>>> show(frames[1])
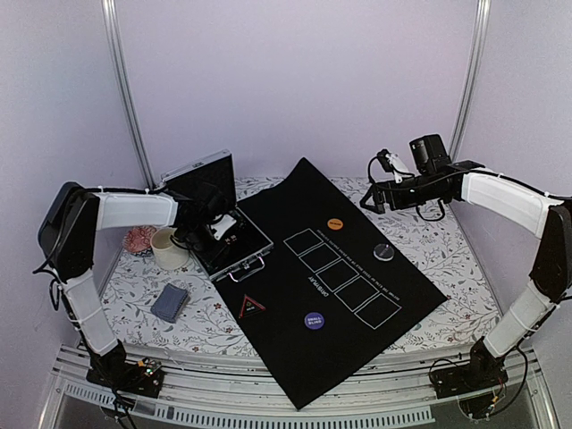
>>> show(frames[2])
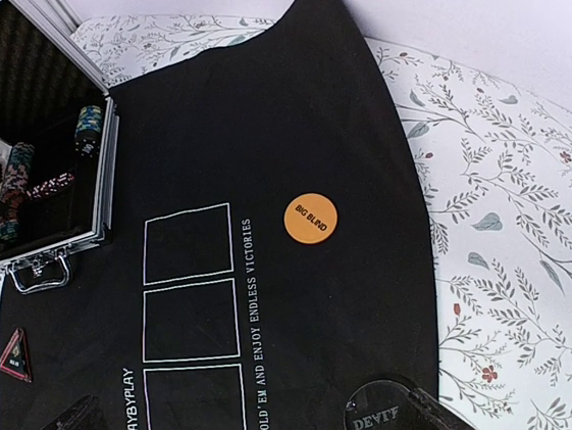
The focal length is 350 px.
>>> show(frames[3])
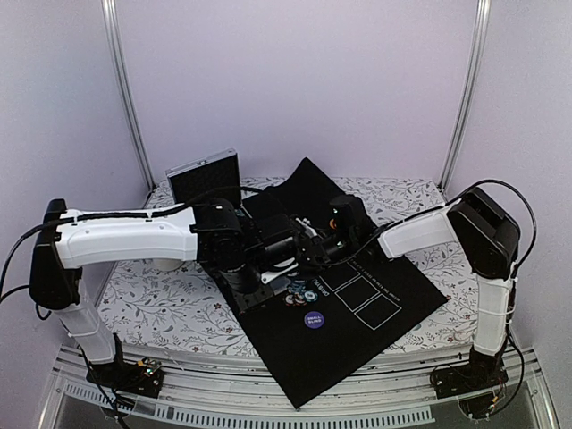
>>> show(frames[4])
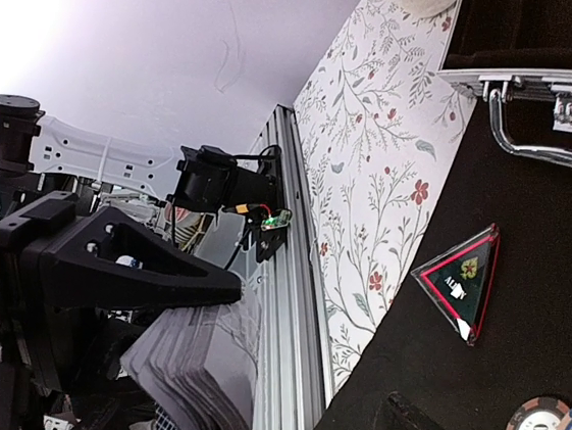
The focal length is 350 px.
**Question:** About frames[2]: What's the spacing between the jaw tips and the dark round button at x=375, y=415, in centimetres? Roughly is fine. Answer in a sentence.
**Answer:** The distance separating the dark round button at x=375, y=415 from the fingertips is 19cm.

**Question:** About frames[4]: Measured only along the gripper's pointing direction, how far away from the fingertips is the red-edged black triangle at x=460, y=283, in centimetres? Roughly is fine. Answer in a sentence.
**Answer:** The fingertips would come level with the red-edged black triangle at x=460, y=283 after a forward move of 9cm.

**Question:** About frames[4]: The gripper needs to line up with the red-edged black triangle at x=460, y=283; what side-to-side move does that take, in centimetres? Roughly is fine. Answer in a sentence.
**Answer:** The TCP must translate sideways to align with the red-edged black triangle at x=460, y=283, by 12cm right.

